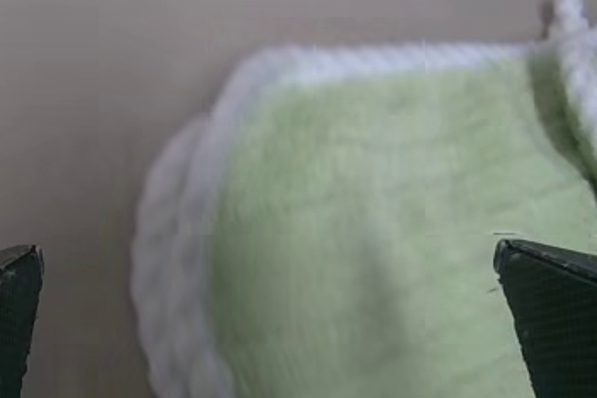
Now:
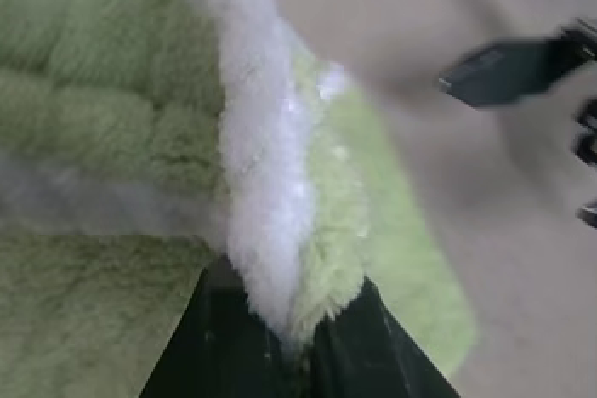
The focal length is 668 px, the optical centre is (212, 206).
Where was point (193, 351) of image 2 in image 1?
on the gripper
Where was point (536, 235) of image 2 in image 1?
out of view
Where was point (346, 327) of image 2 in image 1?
on the gripper
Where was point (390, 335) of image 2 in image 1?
on the gripper
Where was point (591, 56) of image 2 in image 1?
out of view
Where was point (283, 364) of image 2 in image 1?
on the gripper
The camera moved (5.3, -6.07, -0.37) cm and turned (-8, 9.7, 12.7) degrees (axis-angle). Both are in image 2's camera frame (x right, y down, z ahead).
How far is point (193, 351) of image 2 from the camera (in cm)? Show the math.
Same point in image 1: it moves with the camera, so can't triangulate
Estimated depth ≈ 6.8 cm
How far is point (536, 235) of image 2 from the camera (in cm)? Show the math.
Same point in image 1: out of view, so can't triangulate
Estimated depth ≈ 31.8 cm
